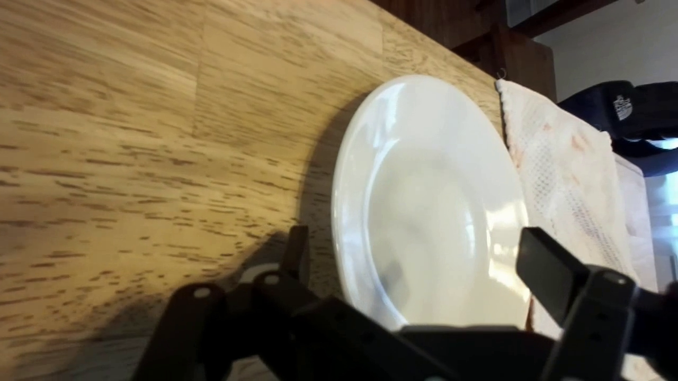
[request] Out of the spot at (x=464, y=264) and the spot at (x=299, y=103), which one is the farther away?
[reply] the spot at (x=464, y=264)
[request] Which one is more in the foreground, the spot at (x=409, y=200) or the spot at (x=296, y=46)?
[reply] the spot at (x=296, y=46)
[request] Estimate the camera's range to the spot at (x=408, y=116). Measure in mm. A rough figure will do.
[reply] 208mm
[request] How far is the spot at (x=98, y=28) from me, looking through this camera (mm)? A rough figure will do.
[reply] 126mm
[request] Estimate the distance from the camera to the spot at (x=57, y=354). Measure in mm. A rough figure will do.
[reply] 108mm
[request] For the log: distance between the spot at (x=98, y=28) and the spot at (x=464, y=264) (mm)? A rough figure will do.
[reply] 204mm
